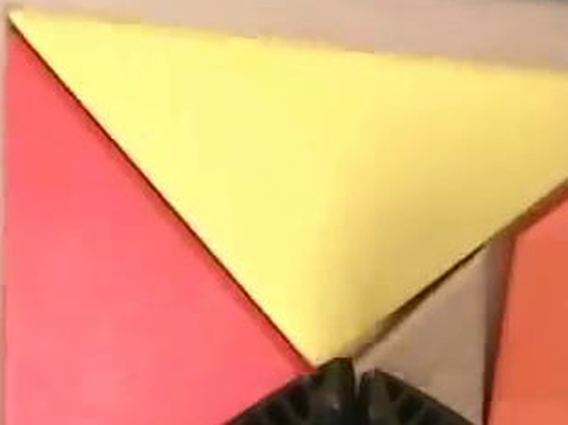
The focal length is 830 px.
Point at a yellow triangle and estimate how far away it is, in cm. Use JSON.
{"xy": [340, 174], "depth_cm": 12.4}
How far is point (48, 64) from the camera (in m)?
0.121
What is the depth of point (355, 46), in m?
0.120
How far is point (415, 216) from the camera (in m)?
0.126
